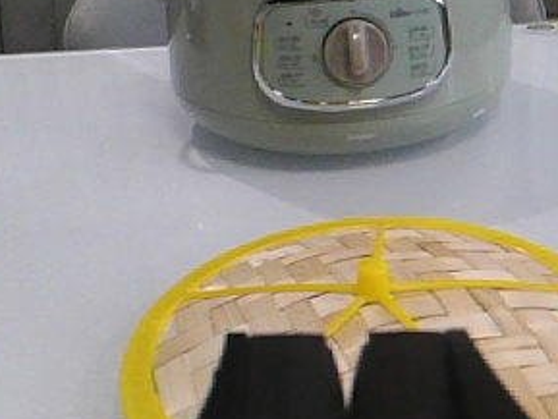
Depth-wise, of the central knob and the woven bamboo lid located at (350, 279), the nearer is the woven bamboo lid.
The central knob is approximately 1.6 inches in width.
